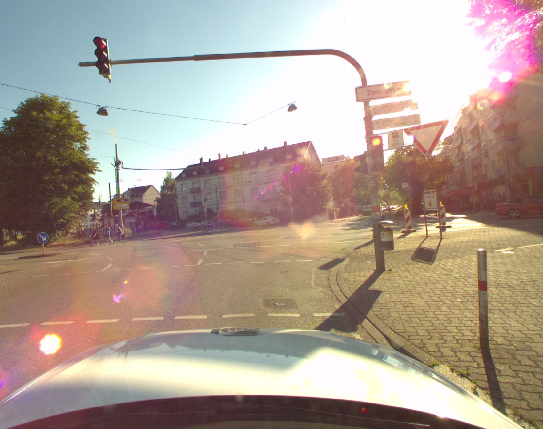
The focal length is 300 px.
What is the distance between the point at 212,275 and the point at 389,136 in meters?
5.32

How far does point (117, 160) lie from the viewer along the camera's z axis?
1224 inches

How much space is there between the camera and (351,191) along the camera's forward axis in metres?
80.2

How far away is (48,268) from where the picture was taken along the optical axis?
10114 mm

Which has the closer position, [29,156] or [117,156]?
[29,156]

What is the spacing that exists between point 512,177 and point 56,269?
40253 millimetres

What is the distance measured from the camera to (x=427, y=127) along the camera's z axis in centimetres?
690

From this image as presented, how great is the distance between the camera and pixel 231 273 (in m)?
7.66

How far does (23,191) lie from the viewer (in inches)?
1037

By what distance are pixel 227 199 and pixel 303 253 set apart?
2520 inches

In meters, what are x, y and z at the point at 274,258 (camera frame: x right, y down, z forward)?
(0.01, 1.43, 10.01)

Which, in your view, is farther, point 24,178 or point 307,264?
point 24,178

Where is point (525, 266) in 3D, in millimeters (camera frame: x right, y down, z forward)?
(4934, 1016, 6682)

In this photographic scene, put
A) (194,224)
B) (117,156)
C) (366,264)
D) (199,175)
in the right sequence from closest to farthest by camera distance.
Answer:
1. (366,264)
2. (117,156)
3. (194,224)
4. (199,175)

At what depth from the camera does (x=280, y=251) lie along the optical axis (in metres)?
11.4

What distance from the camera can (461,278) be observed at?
622 centimetres

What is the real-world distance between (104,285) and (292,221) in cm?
3948

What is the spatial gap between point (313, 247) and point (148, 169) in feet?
80.4

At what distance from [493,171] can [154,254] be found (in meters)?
44.5

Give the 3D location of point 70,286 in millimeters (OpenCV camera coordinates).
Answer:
(-4938, 1756, 6710)

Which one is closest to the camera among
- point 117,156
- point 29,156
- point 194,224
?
point 29,156

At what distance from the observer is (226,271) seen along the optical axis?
310 inches

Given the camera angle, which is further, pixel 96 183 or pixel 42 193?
pixel 96 183
